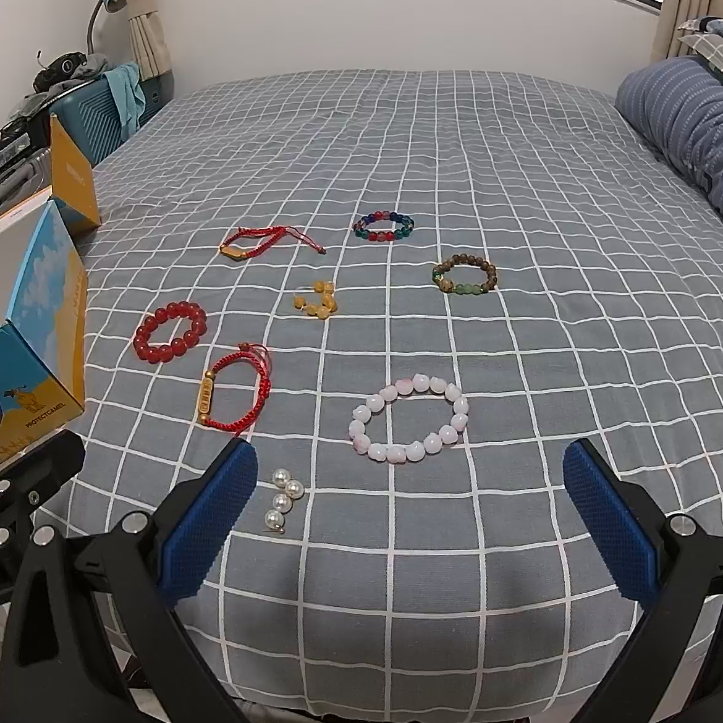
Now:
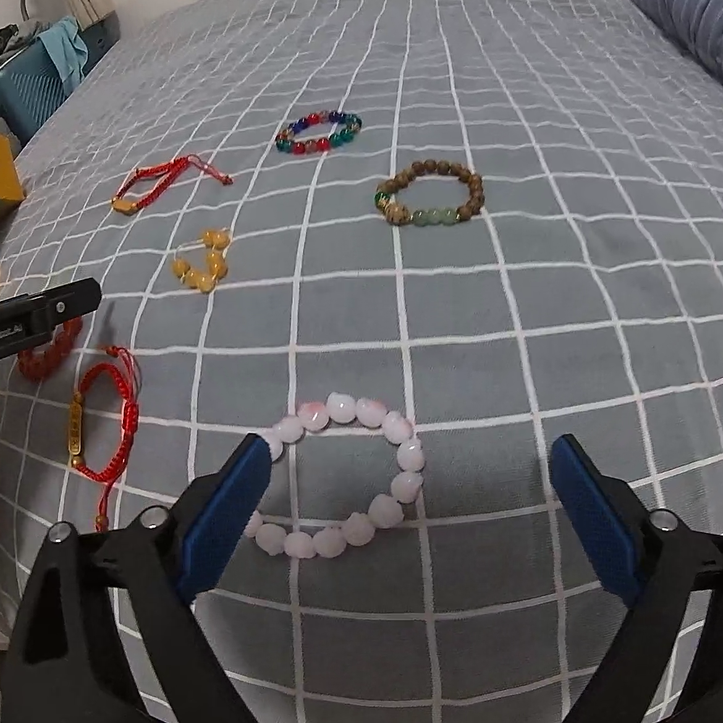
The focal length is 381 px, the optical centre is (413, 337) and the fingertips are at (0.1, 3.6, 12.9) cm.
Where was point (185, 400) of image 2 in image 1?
[312, 379]
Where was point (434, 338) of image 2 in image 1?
[471, 352]
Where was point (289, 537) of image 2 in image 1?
[389, 449]
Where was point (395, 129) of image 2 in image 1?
[438, 231]
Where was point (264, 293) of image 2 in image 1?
[365, 322]
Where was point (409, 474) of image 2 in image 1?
[460, 415]
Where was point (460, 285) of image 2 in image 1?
[484, 326]
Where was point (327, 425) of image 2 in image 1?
[411, 392]
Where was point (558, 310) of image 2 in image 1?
[540, 342]
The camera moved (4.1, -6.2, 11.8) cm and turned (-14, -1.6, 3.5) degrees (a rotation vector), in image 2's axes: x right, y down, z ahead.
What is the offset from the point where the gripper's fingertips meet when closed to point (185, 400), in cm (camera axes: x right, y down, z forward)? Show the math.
Same point in image 1: (312, 379)
Lens distortion: too large to triangulate
Depth: about 15.4 cm
Right of the camera: about -10.7 cm
Down from the camera: about 3.0 cm
Offset = (right, down, depth) - fingertips = (-10.7, 3.0, 15.4) - (0.1, 3.6, 12.9) = (-10.8, -0.6, 2.5) cm
Between the fingers? no
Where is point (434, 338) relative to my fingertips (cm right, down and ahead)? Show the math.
Same point in image 1: (471, 352)
Lens distortion: small
With the camera's turn undone = (471, 352) rotated by (14, 1.6, -3.5) degrees = (481, 254)
Shift in y = 254 - 338 = -84 px
Pixels from centre = 254 - 337 = -83 px
Depth = (focal length * move down - pixels from centre * move ahead) / shift = (381 * (-6.2) - (-83) * 11.8) / (-84) = (-2362.2 - (-979.4)) / (-84) = -1382.8 / (-84) = 16.5 cm
Right of the camera = (x - centre x) * depth / focal length = (434 - 413) * 16.5 / 381 = 0.9 cm
Down from the camera = (y - centre y) * depth / focal length = (338 - 337) * 16.5 / 381 = 0.0 cm
Offset = (right, down, depth) - fingertips = (0.9, 0.0, 16.5) - (0.1, 3.6, 12.9) = (0.8, -3.6, 3.6) cm
Between the fingers? no
